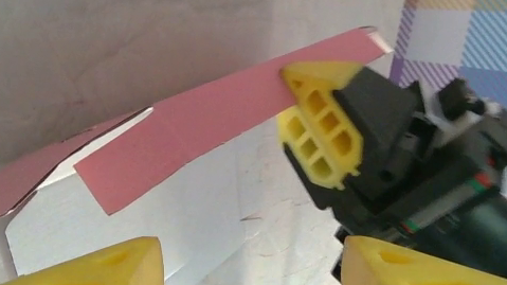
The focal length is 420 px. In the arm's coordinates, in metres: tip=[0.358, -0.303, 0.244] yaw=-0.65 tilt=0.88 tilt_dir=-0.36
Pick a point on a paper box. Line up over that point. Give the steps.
Paper box: pixel (152, 171)
Spot straight below the gripper: (98, 181)
Gap right in the picture: about 0.016 m
Gap up in the picture: about 0.001 m
Picture right, in the arm's axes = (cos(yaw), sin(yaw)) = (cos(-0.65), sin(-0.65)) = (0.796, -0.605)
Picture up, in the arm's axes = (-sin(yaw), cos(yaw)) = (0.605, 0.796)
Move = gap right * picture right + gap up * picture up = 0.016 * (0.796, -0.605) + 0.001 * (0.605, 0.796) = (0.013, -0.009) m
Target = tip + move = (0.358, -0.303) + (0.013, -0.009) = (0.371, -0.312) m
Distance to move = sqrt(0.013^2 + (-0.009)^2) = 0.016 m
Already lined up (within 0.02 m)? 0.016 < 0.02, so yes
